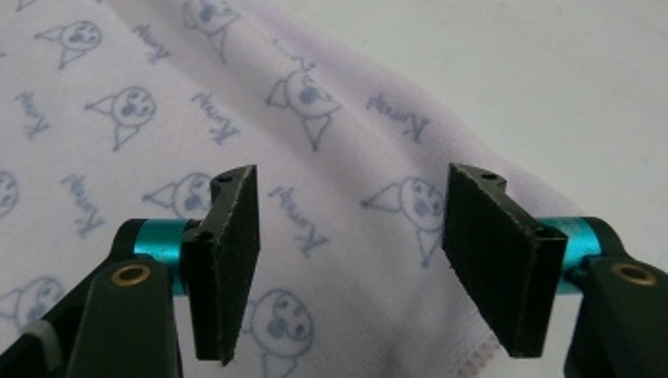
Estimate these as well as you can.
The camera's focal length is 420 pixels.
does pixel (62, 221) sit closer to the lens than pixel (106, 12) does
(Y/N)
Y
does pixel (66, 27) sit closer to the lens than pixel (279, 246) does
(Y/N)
N
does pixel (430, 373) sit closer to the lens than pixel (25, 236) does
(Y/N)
Y
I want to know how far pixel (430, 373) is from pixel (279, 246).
5.7 cm
